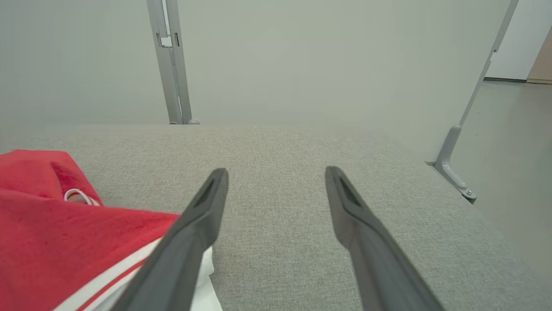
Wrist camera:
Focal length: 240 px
What distance is the garment seen at <25, 235> from the camera at?
[1] 8.8in
[2] 6.2in
[3] 3.1in
[4] 4.4in

2

What depth would a depth sensor at the camera report for the spot at <531, 280>?
[1] 5.5in
[2] 9.3in

2

For this image, determine the depth of the spot at <288, 178>.
[1] 33.3in
[2] 20.8in
[3] 53.3in
[4] 13.0in

4

Need to know if the spot at <386, 38> is further from the camera than the spot at <314, 286>.
[1] No
[2] Yes

2

how far is the garment seen at <25, 235> from the spot at <314, 286> in real life
[1] 17.5in
[2] 70.3in
[3] 8.7in
[4] 35.0in

3

Is the spot at <353, 159> in front of the spot at <213, 90>, as seen from the camera?
[1] Yes
[2] No

1

